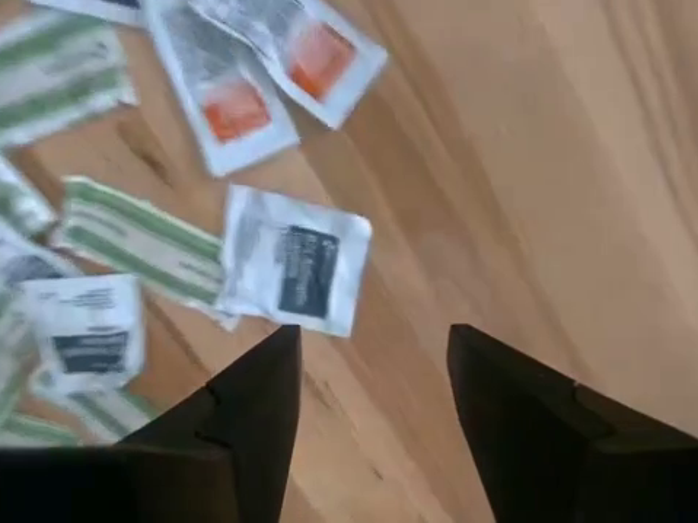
If crop_x is updated from the green-and-white strip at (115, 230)'s center x to the white sachet at (296, 244)'s center x, does the crop move toward the right or left?
Answer:
right
If someone accidentally deleted half the image and the green-and-white strip survived, which half went, right or left?
Answer:
right
